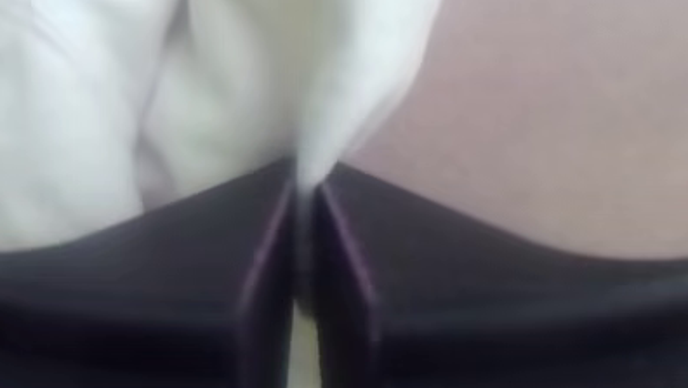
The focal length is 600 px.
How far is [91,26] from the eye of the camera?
0.347 feet

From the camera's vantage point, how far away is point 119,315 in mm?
40

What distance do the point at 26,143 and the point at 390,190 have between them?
0.242ft

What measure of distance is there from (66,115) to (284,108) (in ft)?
0.143

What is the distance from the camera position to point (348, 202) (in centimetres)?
7.9

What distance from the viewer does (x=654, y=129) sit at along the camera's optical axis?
0.367 ft

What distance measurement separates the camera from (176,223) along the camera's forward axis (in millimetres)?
69

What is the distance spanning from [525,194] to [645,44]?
0.039 metres

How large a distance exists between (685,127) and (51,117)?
0.128 metres

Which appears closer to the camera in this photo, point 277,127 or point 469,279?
point 469,279

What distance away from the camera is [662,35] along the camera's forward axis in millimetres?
107

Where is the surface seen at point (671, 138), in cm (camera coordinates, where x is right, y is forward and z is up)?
(6.8, 11.2, 0.7)

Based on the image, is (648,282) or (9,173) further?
(9,173)

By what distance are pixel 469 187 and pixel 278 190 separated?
0.052 meters

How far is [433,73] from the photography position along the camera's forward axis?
119 mm

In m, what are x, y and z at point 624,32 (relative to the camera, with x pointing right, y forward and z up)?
(0.057, 0.109, 0.029)

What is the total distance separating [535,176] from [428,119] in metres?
0.026

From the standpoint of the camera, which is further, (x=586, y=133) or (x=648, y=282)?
(x=586, y=133)

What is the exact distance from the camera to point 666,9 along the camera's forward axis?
0.105 m

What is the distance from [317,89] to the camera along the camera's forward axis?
0.327ft

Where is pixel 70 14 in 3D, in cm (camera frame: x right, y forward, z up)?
(-5.4, 10.4, 3.3)
